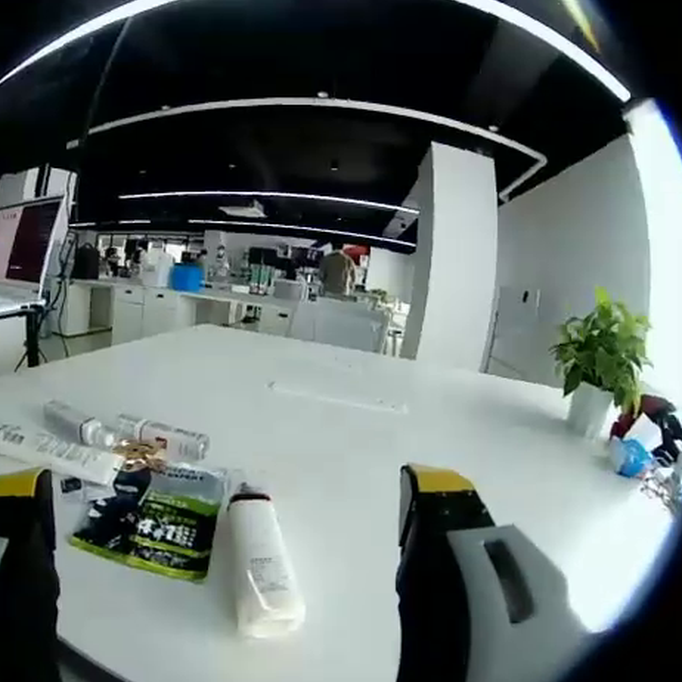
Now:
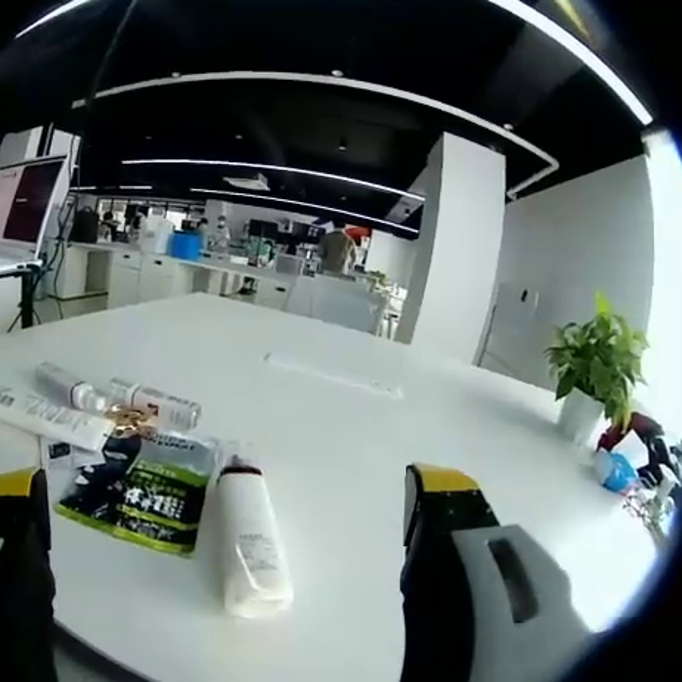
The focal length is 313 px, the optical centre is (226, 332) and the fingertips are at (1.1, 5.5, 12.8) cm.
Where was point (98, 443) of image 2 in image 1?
[108, 477]
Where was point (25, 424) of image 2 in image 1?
[36, 461]
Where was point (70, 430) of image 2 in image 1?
[80, 465]
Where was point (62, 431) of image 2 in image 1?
[73, 467]
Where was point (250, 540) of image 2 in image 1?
[260, 563]
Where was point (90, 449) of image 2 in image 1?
[101, 483]
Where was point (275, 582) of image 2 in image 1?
[286, 602]
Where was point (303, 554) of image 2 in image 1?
[312, 574]
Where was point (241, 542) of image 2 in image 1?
[252, 566]
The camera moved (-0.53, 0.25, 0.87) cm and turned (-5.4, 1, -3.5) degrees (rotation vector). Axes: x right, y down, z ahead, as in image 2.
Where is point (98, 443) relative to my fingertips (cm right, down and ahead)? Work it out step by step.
In image 1: (108, 477)
Lens distortion: too large to triangulate
Estimated depth ~ 27.2 cm
Right of the camera ~ -12.4 cm
Down from the camera ~ 10.8 cm
From the fingertips = (right, down, depth) - fingertips = (-12.4, 10.8, 27.2) - (1.1, 5.5, 12.8) = (-13.5, 5.3, 14.4) cm
If I closed now, would that point be between the fingertips? no
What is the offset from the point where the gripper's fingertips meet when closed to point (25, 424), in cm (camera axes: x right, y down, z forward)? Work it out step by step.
In image 1: (36, 461)
Lens distortion: too large to triangulate
Estimated depth ~ 26.5 cm
Right of the camera ~ -20.7 cm
Down from the camera ~ 9.5 cm
From the fingertips = (right, down, depth) - fingertips = (-20.7, 9.5, 26.5) - (1.1, 5.5, 12.8) = (-21.8, 4.0, 13.7) cm
If I closed now, would that point be between the fingertips? no
